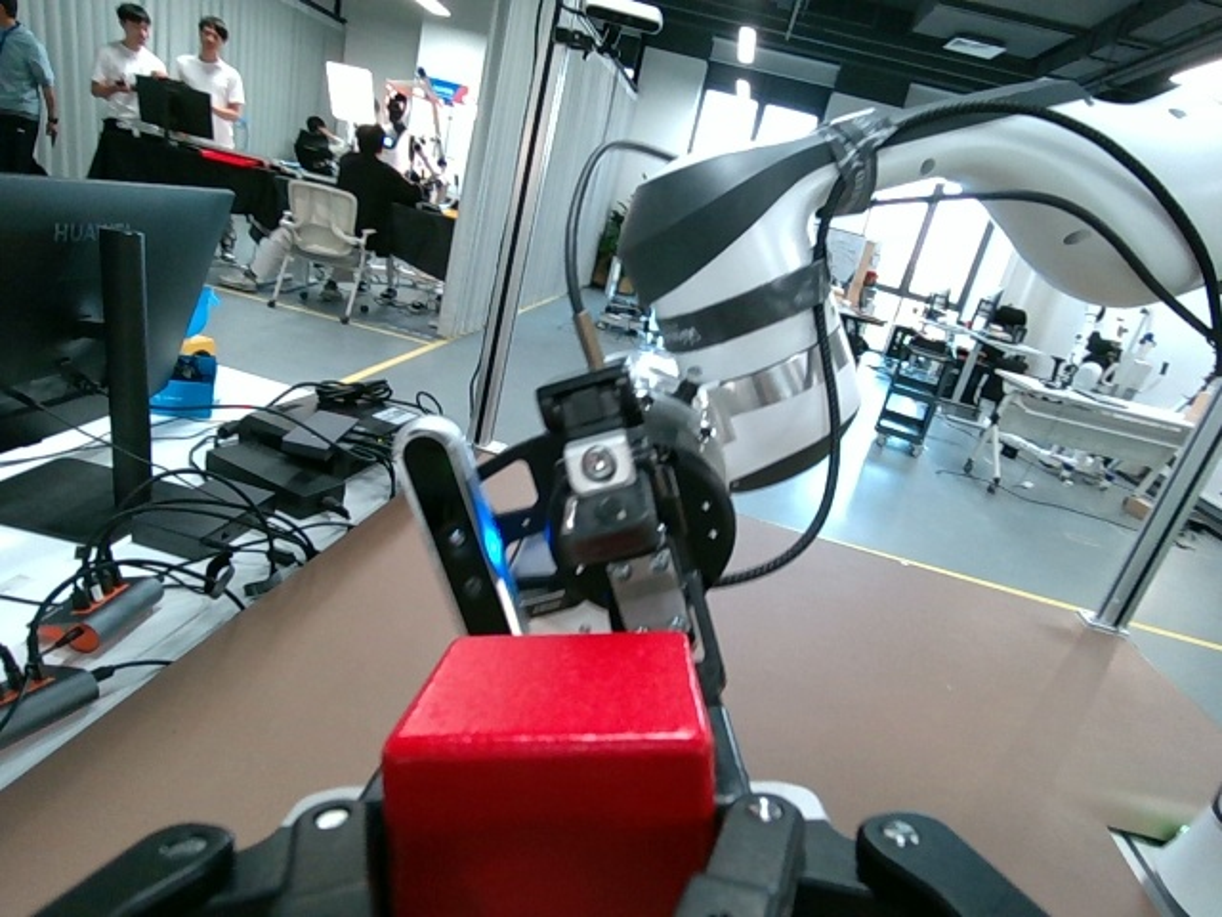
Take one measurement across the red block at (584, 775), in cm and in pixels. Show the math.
Physical size: about 5.2 cm
Opposite edges: (384, 775), (713, 775)
Apparent size = 713 - 384 = 329 px
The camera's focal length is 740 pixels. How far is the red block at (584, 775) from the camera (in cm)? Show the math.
Distance from the camera = focal length * physical size / apparent size = 740 * 5.2 / 329 = 11.7 cm
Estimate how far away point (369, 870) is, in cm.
10.6
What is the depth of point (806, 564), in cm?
126.8
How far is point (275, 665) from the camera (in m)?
0.72
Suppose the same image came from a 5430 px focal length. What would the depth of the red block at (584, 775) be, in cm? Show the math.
Distance from the camera = focal length * physical size / apparent size = 5430 * 5.2 / 329 = 85.8 cm
